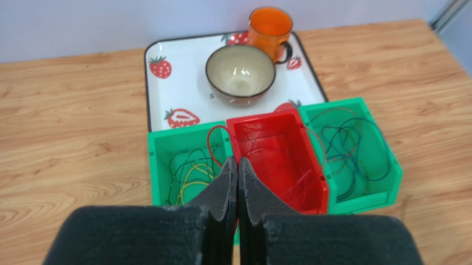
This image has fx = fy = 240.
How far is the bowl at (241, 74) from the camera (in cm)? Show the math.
Actual size ≈ 12.8 cm
Edges: (206, 75), (275, 75)
Size in pixels = 275 - 206 = 69 px
Distance from the camera = focal length * actual size / size in pixels = 240 * 12.8 / 69 = 44.5 cm
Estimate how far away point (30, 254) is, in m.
0.348
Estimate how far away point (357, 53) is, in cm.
57.4
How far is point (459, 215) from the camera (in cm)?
40.8
